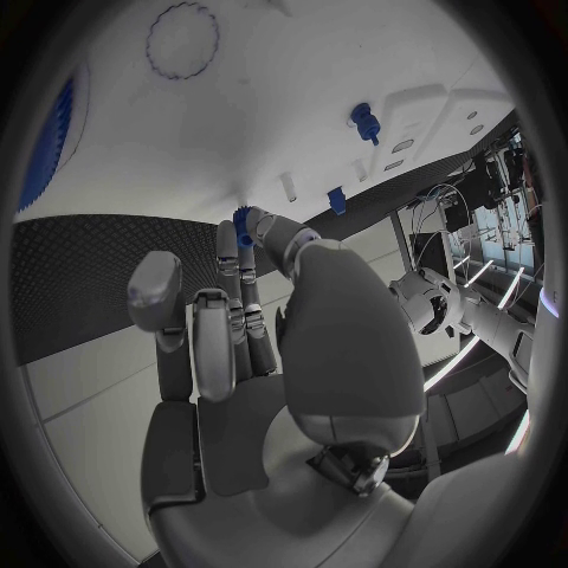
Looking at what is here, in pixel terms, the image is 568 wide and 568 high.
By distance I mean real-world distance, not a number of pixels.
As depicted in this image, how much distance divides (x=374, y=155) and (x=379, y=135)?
0.116 ft

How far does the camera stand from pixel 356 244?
4.575 feet

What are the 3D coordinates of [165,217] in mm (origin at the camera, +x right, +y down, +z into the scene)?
(-90, -42, 104)

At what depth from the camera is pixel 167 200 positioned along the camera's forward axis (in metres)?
0.090

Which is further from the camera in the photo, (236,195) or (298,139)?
(236,195)

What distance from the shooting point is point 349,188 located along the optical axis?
0.206m

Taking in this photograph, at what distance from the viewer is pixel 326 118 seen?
0.258 ft

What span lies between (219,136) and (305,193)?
0.415ft

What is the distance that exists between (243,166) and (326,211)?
227 mm

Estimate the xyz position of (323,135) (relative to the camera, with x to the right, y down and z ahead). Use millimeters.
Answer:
(32, -84, 93)

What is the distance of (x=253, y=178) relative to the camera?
0.375 feet

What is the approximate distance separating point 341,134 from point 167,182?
12.3cm

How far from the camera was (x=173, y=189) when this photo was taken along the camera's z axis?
0.278 feet

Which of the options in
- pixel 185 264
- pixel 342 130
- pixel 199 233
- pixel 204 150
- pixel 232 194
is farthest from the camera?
pixel 185 264

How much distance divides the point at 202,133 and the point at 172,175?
1.17 inches

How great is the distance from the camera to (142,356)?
2.543 ft

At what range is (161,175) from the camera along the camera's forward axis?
7.0 cm

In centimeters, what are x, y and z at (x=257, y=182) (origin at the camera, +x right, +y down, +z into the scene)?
(-1.7, -6.6, 12.2)

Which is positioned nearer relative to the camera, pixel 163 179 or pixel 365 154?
pixel 163 179

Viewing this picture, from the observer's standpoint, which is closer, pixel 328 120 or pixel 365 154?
pixel 328 120

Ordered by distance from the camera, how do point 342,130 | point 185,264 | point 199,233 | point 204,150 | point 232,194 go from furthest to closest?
point 185,264 > point 199,233 > point 232,194 > point 342,130 > point 204,150

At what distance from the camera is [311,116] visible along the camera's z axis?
0.246 ft

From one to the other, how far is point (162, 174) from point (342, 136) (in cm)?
12.6
